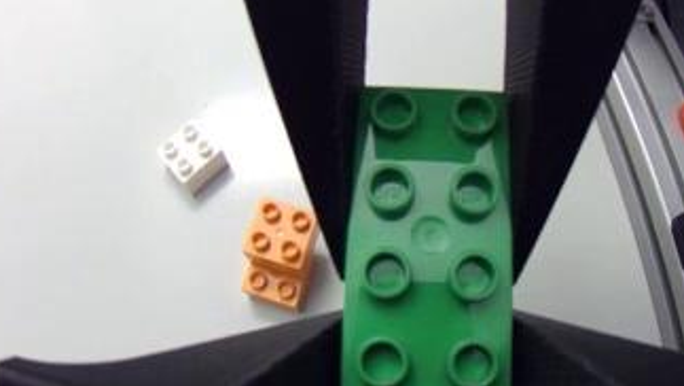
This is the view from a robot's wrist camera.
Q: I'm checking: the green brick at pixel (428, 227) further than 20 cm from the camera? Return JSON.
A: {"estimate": false}
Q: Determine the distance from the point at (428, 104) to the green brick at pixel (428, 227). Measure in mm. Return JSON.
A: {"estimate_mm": 27}
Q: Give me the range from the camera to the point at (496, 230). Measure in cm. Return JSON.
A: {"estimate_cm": 8.9}
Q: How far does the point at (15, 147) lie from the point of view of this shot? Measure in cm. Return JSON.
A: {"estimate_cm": 30.8}
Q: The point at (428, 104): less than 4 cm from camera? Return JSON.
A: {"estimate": false}
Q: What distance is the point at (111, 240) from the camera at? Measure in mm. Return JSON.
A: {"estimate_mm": 279}
